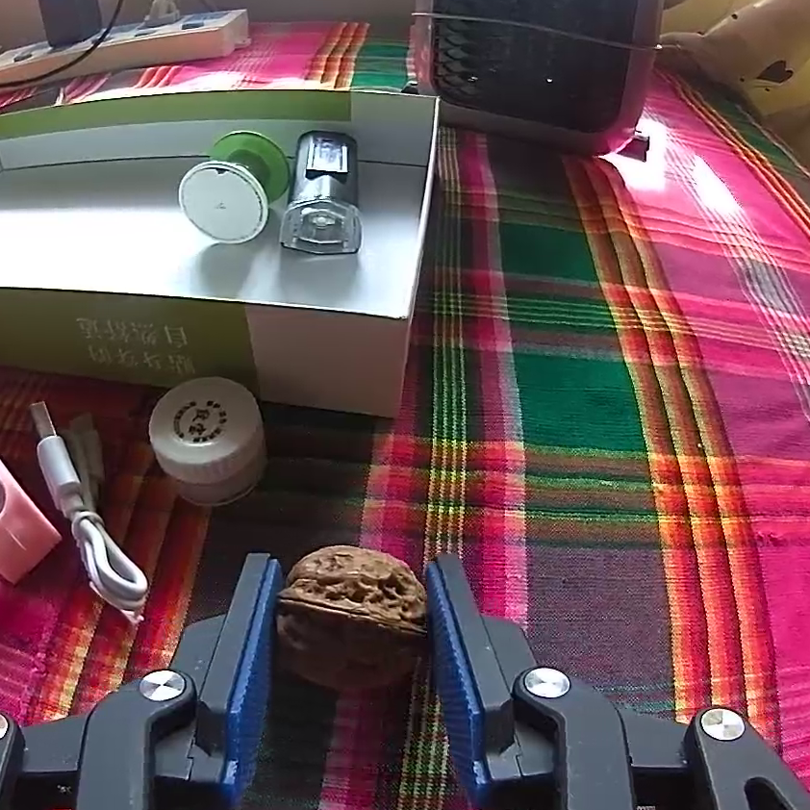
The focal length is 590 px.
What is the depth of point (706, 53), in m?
0.364
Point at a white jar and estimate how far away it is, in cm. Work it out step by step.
Location: (207, 438)
Endpoints: (193, 379), (224, 503)
Apparent size = √((224 − 193)² + (503 − 379)²) = 128 px
Physical size ≈ 3.1 cm
Depth = focal length × physical size / apparent size = 590 × 3.1 / 128 = 14.3 cm
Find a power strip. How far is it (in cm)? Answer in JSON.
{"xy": [111, 53], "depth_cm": 38.0}
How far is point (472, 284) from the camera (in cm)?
19.4
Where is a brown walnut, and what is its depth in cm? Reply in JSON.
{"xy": [351, 630], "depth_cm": 10.6}
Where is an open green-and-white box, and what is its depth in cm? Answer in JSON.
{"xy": [14, 332], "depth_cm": 15.8}
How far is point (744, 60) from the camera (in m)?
0.354
